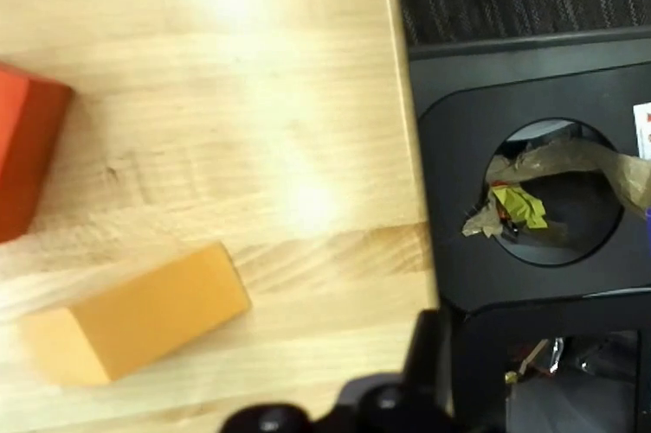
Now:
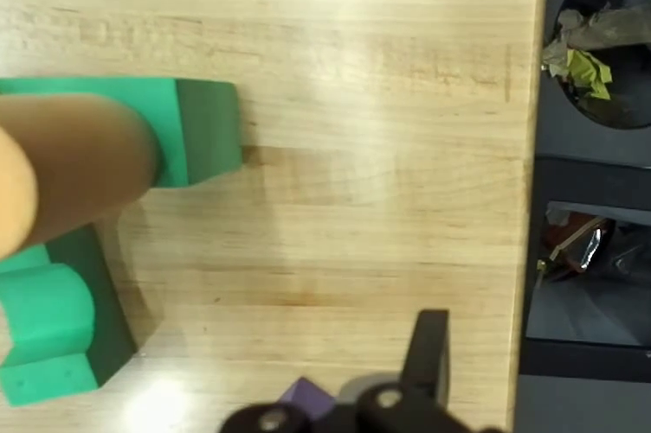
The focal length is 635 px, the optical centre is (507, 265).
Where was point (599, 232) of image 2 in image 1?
[560, 340]
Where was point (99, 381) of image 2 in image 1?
out of view
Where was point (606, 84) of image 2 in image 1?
[541, 216]
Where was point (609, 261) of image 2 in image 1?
[574, 361]
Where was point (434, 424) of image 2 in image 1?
on the gripper
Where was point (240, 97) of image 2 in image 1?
out of view
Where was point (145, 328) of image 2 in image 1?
out of view
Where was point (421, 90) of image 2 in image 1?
out of view
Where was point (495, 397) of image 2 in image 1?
out of view
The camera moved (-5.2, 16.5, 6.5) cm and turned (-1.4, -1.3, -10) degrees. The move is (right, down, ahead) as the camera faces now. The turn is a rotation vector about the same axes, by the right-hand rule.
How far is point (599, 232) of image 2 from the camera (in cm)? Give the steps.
Match in image 1: (560, 340)
Lens distortion: small
With the camera's turn undone = (560, 340) rotated by (1.4, 1.3, 10) degrees = (562, 334)
Shift in y = 334 - 232 = 102 px
Pixels from centre = 334 - 265 = 69 px
Depth = (focal length * move down - pixels from centre * move ahead) / shift = (635 * 16.5 - 69 * 6.5) / 102 = (10477.5 - 448.5) / 102 = 10029 / 102 = 98.3 cm
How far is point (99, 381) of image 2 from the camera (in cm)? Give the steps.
Match in image 1: out of view, so can't triangulate
Depth: about 27.2 cm
